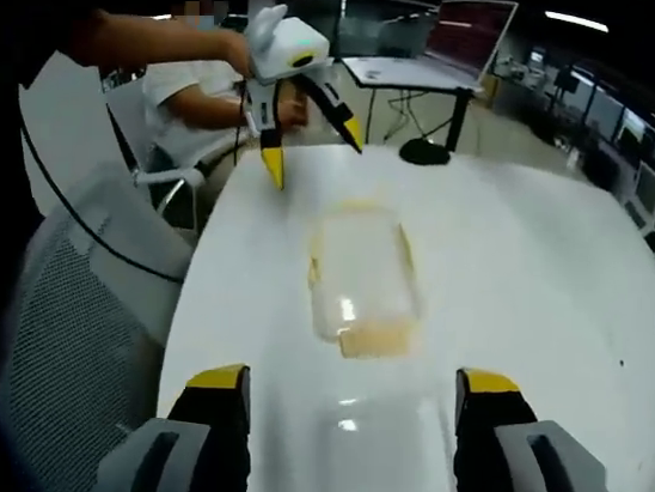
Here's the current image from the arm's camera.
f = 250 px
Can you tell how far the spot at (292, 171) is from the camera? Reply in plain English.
Maybe 16.0 inches.

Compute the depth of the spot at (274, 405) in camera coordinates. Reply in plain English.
Close to 7.0 inches.

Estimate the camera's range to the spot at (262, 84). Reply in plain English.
9.0 inches.

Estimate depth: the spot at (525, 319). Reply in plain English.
Estimated at 8.3 inches.

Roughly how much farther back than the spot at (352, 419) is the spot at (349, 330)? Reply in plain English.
Just about 2.1 inches.

